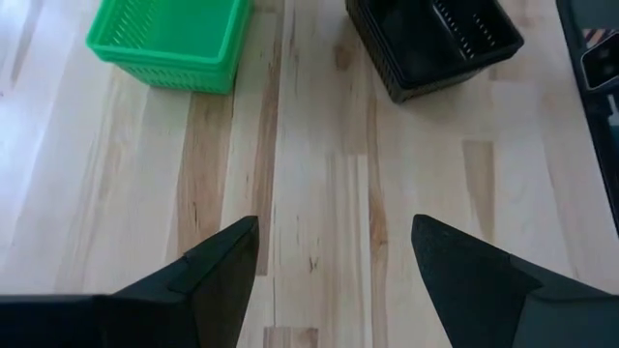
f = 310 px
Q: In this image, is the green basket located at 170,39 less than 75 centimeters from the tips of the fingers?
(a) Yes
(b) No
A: (a)
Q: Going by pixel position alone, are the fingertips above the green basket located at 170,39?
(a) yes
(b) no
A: (b)
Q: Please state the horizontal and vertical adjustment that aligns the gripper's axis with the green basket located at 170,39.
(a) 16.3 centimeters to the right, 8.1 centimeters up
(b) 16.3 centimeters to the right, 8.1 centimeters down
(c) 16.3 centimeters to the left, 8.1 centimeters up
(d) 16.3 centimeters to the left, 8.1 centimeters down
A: (c)
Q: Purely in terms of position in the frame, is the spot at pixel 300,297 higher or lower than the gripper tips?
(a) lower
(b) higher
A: (a)
